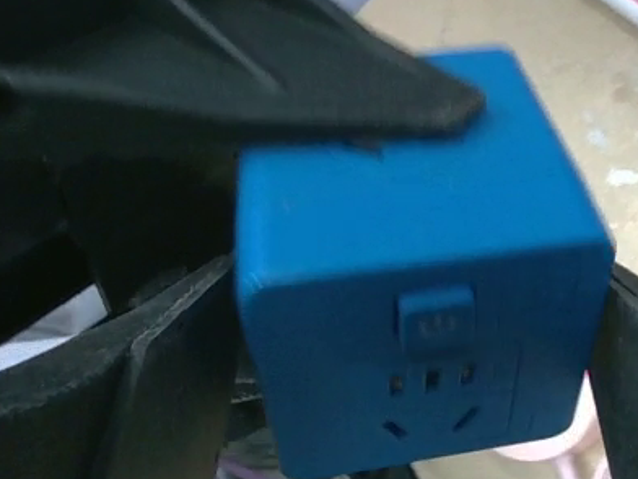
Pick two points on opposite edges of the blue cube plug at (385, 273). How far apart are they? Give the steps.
Real size ≈ 5.7 cm
Edge pixels: (240, 313), (599, 215)
Size in the image = √((599 - 240)² + (313 - 215)²) = 372 px
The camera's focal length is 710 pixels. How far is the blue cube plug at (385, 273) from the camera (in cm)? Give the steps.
Depth = focal length × real size / size in the image = 710 × 5.7 / 372 = 10.9 cm
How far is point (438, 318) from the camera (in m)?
0.11
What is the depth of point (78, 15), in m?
0.14
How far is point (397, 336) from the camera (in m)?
0.11
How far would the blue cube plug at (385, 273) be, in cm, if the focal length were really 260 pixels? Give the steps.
Depth = focal length × real size / size in the image = 260 × 5.7 / 372 = 4.0 cm
